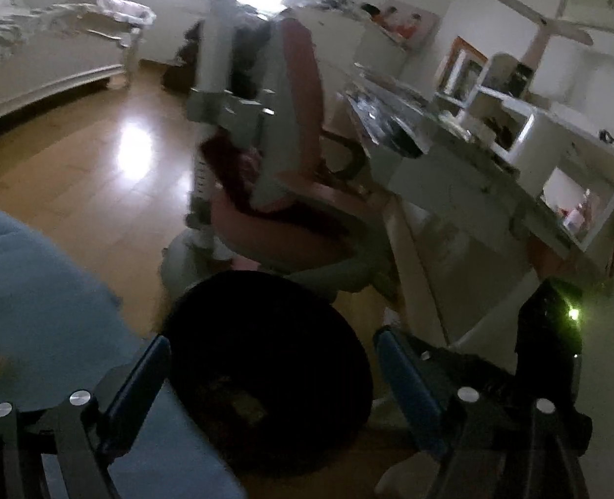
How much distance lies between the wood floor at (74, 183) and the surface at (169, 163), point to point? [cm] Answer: About 53.1 cm.
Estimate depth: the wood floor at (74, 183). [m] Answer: About 0.987 m from the camera.
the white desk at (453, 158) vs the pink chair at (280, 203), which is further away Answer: Probably the pink chair.
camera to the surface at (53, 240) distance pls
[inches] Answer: 30.0 in or so.
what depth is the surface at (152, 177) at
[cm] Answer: It's about 125.9 cm away.
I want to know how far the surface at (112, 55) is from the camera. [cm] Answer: Maybe 159.8 cm.
